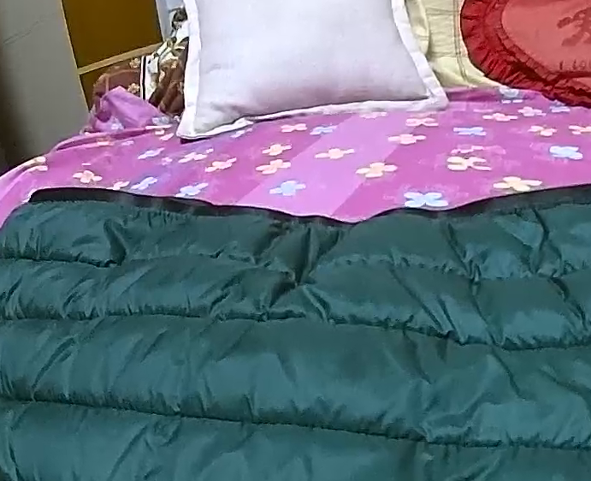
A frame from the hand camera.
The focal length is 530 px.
<question>Camera distance of point [463, 80]? A rough figure will do. Don't use digits.</question>
<answer>Ninety-three centimetres</answer>
<question>How much distance separates the camera from point [20, 31]? A rough figure will do. Don't use digits.</question>
<answer>One hundred forty-nine centimetres</answer>
<question>Where along the depth axis is point [269, 81], counting from the camera? A rough figure will do. Don't use digits.</question>
<answer>Eighty-one centimetres</answer>
<question>Say which is more distant from the camera: point [364, 433] or point [281, 105].</question>
<answer>Point [281, 105]</answer>
<question>distance point [463, 80] and point [364, 433]
A rough figure will do. Don't use digits.</question>
<answer>Ninety-two centimetres</answer>
<question>Can you tell how much farther the camera is from point [395, 64] than from point [328, 295]? A rough figure will do. Don't use digits.</question>
<answer>Sixty-two centimetres</answer>
<question>Now find how far point [281, 105] is from point [269, 81]. A rough figure will do. Don't use digits.</question>
<answer>Four centimetres</answer>
<question>Estimate the distance that separates point [328, 295] and point [395, 64]. A rough figure will do. Don't use digits.</question>
<answer>Seventy centimetres</answer>
